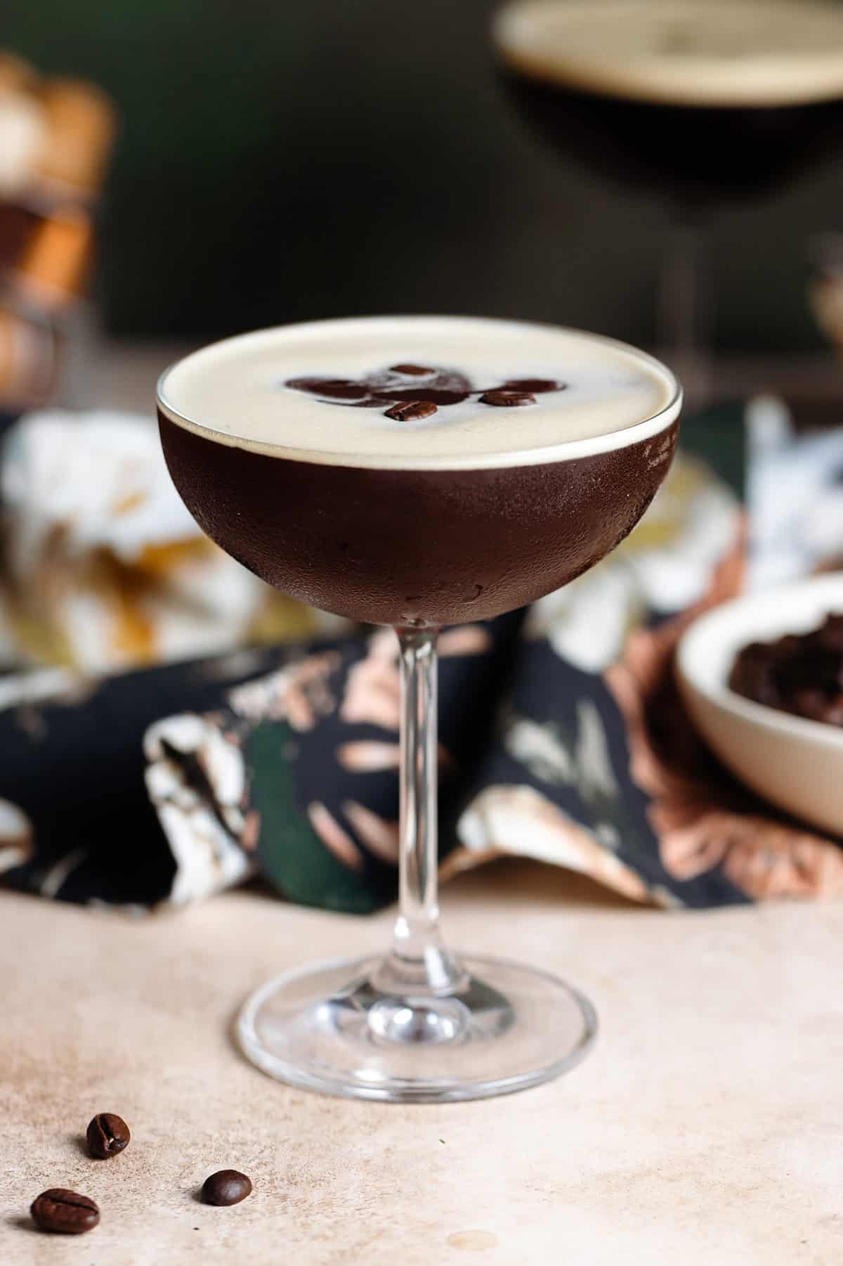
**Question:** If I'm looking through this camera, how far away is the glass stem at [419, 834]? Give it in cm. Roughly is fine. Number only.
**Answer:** 52

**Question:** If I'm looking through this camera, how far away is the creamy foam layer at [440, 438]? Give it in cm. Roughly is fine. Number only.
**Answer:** 46

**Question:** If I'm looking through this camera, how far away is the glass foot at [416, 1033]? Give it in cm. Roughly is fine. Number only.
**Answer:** 52

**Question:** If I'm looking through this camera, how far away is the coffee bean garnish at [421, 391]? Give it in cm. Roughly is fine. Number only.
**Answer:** 48

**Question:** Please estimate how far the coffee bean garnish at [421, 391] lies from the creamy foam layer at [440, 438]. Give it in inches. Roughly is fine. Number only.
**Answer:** 1

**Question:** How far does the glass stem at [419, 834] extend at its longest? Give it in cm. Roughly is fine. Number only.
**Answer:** 7

